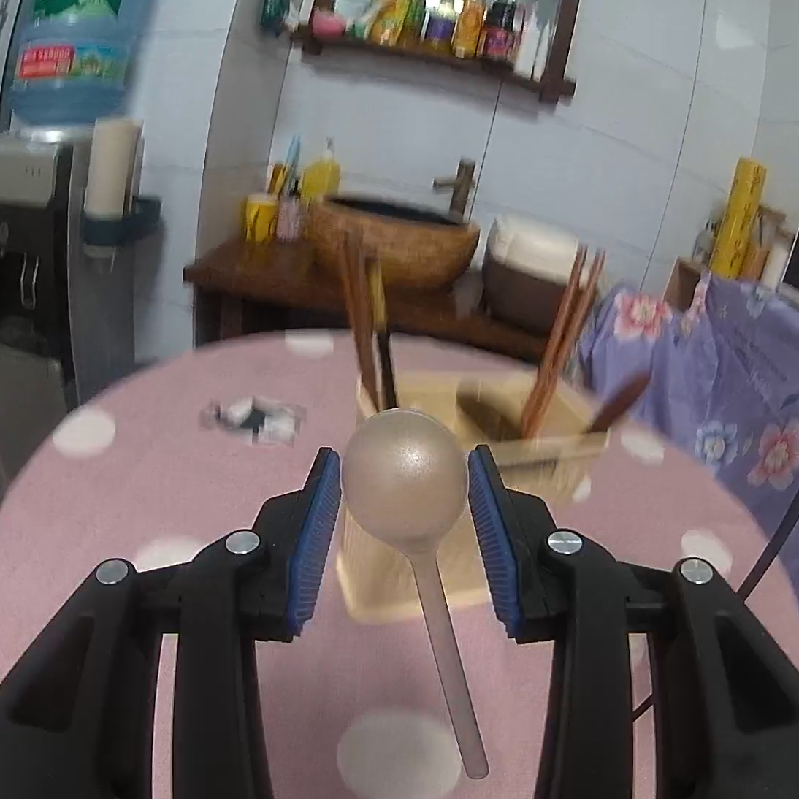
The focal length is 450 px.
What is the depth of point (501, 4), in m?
0.879
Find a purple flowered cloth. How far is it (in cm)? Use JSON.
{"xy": [746, 376], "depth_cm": 83.9}
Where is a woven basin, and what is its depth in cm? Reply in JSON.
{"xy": [426, 247], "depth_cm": 83.9}
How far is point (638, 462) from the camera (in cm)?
50.2
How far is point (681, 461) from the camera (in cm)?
52.2
